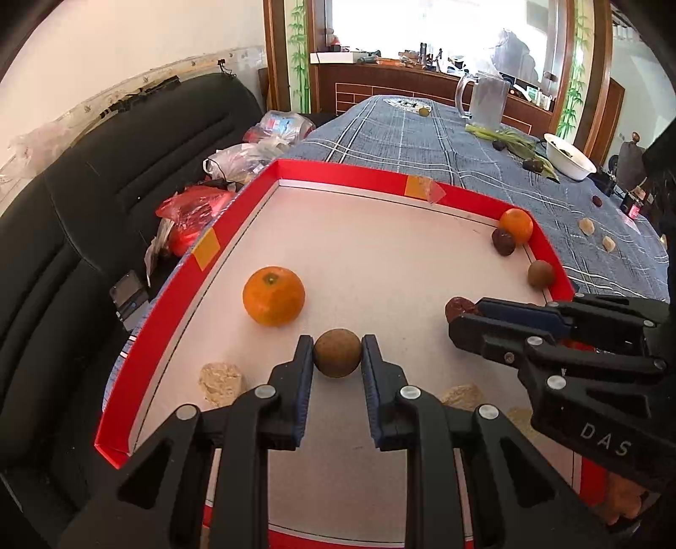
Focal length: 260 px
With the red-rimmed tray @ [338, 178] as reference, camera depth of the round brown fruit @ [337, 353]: closer.
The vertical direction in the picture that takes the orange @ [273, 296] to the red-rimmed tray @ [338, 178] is up.
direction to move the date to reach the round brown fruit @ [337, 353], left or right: left
